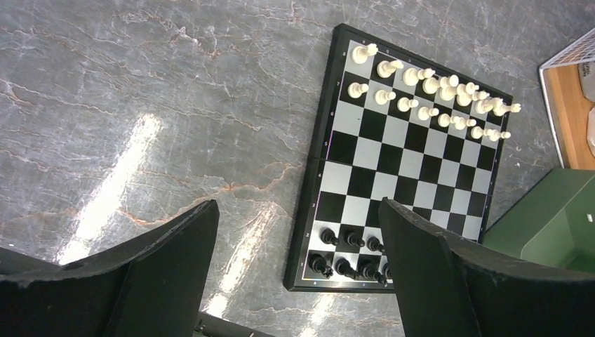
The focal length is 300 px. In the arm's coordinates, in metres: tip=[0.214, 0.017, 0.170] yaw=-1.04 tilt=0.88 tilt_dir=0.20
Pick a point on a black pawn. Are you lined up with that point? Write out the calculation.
Black pawn: at (329, 239)
Spot straight below the gripper: (238, 177)
Error right in the picture ≈ 0.092 m
Error up in the picture ≈ -0.067 m
Picture right, in the arm's axes = (cos(yaw), sin(yaw)) = (cos(-1.04), sin(-1.04)) = (0.506, -0.862)
Picture up, in the arm's axes = (-sin(yaw), cos(yaw)) = (0.862, 0.506)
Move = error right · picture right + error up · picture up = 0.092 · (0.506, -0.862) + (-0.067) · (0.862, 0.506) = (-0.011, -0.113) m
Target = tip + move = (0.214, 0.017) + (-0.011, -0.113) = (0.203, -0.096) m
Distance to move = √((-0.011)² + (-0.113)²) = 0.114 m
Lined up (within 0.02 m)? 0.114 ≥ 0.02, so no
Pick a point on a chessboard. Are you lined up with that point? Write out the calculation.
Chessboard: at (405, 147)
Spot straight below the gripper: (238, 177)
Error right in the picture ≈ 0.193 m
Error up in the picture ≈ 0.032 m
Picture right, in the arm's axes = (cos(yaw), sin(yaw)) = (cos(-1.04), sin(-1.04)) = (0.506, -0.862)
Picture up, in the arm's axes = (-sin(yaw), cos(yaw)) = (0.862, 0.506)
Move = error right · picture right + error up · picture up = 0.193 · (0.506, -0.862) + 0.032 · (0.862, 0.506) = (0.125, -0.150) m
Target = tip + move = (0.214, 0.017) + (0.125, -0.150) = (0.339, -0.133) m
Distance to move = √(0.125² + (-0.150)²) = 0.195 m
Lined up (within 0.02 m)? 0.195 ≥ 0.02, so no
